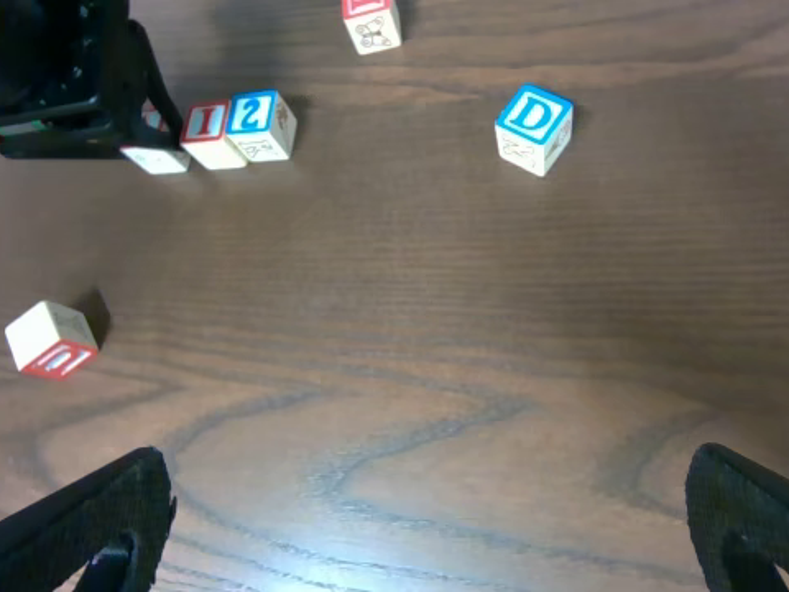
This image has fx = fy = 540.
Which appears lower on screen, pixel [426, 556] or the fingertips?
pixel [426, 556]

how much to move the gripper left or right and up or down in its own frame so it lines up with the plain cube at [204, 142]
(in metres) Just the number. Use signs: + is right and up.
[-0.130, +0.022]

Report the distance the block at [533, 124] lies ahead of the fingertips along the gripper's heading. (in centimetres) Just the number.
21.1

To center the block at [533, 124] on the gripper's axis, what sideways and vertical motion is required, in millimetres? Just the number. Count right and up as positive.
[+56, +37]

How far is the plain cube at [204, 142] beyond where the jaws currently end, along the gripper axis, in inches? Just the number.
9.9

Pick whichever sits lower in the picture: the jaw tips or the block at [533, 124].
the jaw tips

